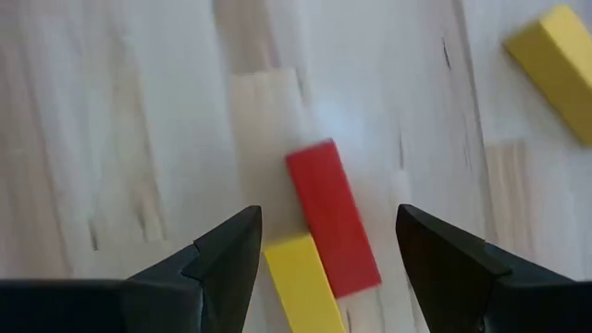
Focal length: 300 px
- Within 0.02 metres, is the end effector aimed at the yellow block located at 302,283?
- No.
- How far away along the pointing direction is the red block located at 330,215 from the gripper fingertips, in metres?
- ~0.033 metres.
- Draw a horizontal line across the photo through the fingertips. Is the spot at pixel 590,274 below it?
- Yes.
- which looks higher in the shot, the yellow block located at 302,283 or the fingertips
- The fingertips.
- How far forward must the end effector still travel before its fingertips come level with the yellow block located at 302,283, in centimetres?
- ~1.8 centimetres.
